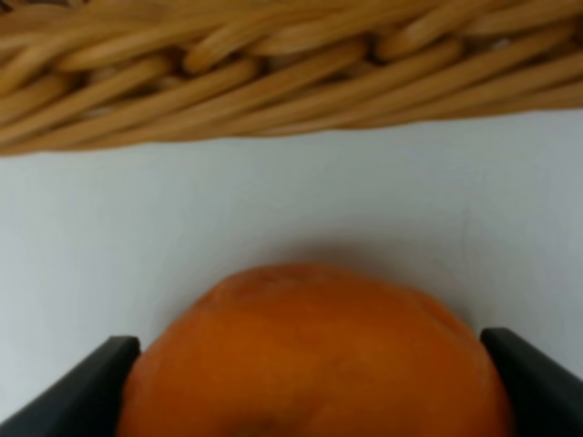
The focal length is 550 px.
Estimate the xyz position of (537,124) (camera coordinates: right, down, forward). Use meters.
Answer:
(0.064, -0.025, 0.143)

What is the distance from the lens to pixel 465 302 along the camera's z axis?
0.14 metres

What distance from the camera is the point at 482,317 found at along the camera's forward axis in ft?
0.47

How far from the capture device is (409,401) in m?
0.09

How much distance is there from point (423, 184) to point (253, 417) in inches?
3.24

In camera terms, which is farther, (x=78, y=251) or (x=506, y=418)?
(x=78, y=251)

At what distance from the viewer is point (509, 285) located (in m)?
0.14

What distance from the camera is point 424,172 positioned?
0.474 feet

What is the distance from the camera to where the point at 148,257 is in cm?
14.9

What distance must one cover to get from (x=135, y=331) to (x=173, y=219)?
3.2 centimetres

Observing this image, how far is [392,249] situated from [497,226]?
0.03 m

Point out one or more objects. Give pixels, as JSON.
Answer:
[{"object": "light tan basket", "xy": [274, 64]}]

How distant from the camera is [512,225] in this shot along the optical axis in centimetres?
14.3

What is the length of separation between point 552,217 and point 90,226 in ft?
0.40

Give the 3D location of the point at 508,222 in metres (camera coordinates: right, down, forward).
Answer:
(0.056, 0.000, 0.143)

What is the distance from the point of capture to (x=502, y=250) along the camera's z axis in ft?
0.47

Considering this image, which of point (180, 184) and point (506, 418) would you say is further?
point (180, 184)
